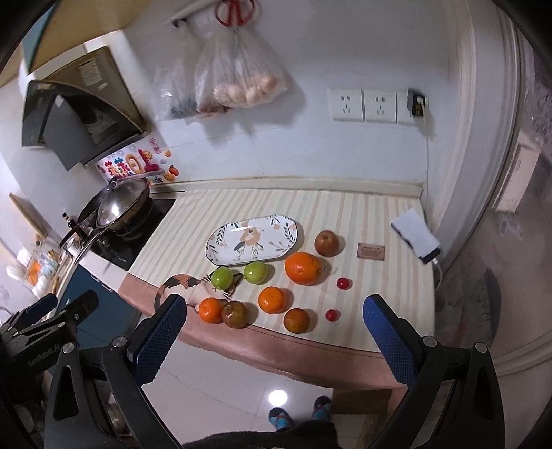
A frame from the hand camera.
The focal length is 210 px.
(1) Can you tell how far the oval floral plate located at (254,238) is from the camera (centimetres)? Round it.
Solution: approx. 63 cm
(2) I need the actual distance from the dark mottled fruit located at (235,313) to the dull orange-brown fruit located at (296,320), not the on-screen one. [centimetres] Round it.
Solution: approx. 13 cm
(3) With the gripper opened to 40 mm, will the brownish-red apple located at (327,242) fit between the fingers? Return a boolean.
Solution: false
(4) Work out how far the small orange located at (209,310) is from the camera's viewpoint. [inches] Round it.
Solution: approx. 18 in
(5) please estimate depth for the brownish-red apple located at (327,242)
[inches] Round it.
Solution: approx. 20 in
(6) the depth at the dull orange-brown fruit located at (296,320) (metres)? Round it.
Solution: approx. 0.40 m
